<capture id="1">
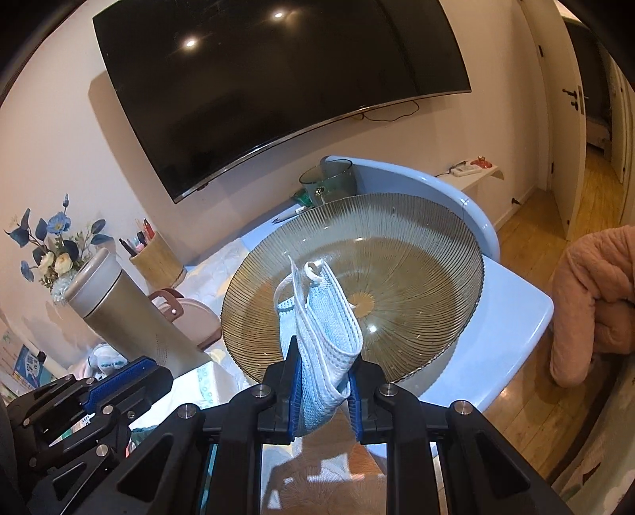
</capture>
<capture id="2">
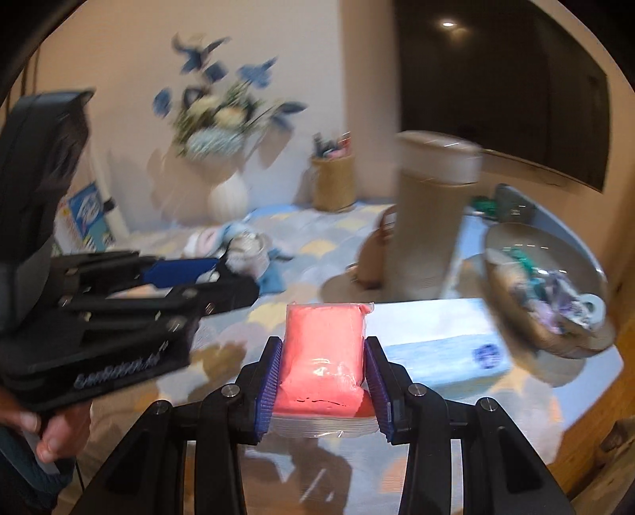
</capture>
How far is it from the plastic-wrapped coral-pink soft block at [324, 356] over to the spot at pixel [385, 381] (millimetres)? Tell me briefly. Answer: Somewhere around 32 mm.
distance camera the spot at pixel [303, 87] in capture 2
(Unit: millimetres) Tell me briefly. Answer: 385 mm from the camera.
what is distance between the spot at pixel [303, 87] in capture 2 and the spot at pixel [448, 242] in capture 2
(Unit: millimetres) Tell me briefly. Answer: I'd say 440 mm.
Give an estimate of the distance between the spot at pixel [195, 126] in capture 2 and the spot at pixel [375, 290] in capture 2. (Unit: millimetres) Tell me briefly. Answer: About 450 mm apart.
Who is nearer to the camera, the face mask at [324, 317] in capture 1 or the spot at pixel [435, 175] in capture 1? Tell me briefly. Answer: The face mask at [324, 317] in capture 1.
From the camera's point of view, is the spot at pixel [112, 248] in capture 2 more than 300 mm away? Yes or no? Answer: Yes
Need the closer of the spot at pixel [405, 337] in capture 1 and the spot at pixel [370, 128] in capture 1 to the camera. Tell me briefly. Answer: Pretty sure it's the spot at pixel [405, 337] in capture 1.
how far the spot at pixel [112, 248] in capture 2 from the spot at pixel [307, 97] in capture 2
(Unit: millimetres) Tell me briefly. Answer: I'd say 578 mm.
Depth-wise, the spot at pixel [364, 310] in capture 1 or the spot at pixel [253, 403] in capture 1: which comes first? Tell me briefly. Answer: I'd say the spot at pixel [253, 403] in capture 1.
